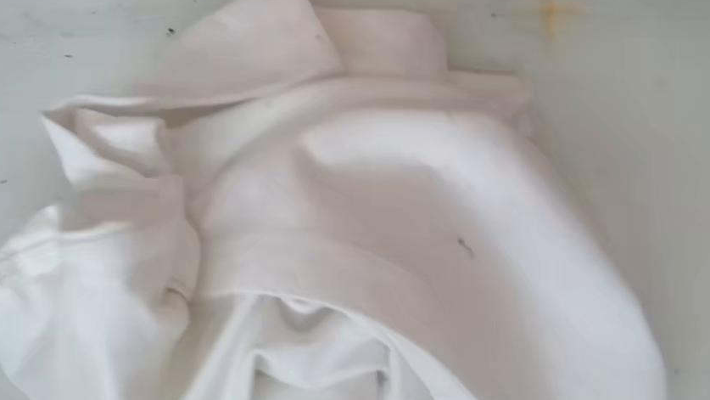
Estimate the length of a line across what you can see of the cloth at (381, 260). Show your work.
Actual size ≈ 21.4 cm
Edge pixels: (30, 220), (626, 288)
Apparent size = sqrt((626 - 30)^2 + (288 - 220)^2) = 600 px
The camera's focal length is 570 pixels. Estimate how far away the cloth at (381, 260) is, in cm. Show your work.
Depth = focal length * actual size / apparent size = 570 * 21.4 / 600 = 20.3 cm
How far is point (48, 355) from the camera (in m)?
0.21
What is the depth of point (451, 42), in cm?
29.3
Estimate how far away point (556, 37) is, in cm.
28.3
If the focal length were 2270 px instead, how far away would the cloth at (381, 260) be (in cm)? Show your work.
Depth = focal length * actual size / apparent size = 2270 * 21.4 / 600 = 81.0 cm
